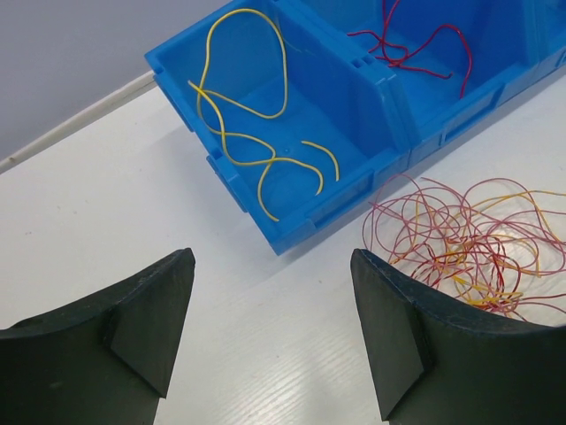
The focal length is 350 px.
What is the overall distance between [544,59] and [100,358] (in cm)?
41.6

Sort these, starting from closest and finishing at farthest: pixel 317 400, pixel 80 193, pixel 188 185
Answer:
1. pixel 317 400
2. pixel 188 185
3. pixel 80 193

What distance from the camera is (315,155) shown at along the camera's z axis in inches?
15.22

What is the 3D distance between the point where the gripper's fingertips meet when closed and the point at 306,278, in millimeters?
189

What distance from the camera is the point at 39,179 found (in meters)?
0.47

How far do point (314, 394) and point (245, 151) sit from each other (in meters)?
0.26

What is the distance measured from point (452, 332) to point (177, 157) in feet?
1.38

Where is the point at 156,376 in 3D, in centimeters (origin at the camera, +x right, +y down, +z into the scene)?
(-4.1, 5.1, 10.9)

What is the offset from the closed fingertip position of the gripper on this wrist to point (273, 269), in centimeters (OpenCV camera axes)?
(-0.6, 3.5, 19.3)

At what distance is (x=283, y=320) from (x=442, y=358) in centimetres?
26.3

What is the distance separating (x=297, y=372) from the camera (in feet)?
0.97

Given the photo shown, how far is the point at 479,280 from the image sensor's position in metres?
0.30

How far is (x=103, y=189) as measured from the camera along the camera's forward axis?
1.428ft

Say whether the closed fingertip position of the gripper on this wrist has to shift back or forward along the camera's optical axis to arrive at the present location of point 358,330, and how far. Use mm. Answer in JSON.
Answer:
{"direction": "forward", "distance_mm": 152}

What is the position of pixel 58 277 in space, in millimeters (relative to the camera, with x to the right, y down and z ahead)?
(-257, 68, 389)

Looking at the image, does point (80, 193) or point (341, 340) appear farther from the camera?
point (80, 193)

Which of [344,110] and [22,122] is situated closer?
[344,110]

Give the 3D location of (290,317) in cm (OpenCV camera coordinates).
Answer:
(0.5, 9.2, 31.9)

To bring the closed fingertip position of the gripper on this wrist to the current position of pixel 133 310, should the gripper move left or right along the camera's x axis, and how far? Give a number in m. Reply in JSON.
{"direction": "left", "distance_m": 0.035}

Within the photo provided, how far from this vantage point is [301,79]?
405 mm

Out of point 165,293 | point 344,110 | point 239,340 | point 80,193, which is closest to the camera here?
point 165,293

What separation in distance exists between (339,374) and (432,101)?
1.002 ft

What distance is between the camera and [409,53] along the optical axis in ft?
1.39

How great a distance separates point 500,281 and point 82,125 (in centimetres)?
57.0

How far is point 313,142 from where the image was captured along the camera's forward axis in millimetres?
394

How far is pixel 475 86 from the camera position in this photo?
1.233 feet

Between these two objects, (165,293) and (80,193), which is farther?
(80,193)
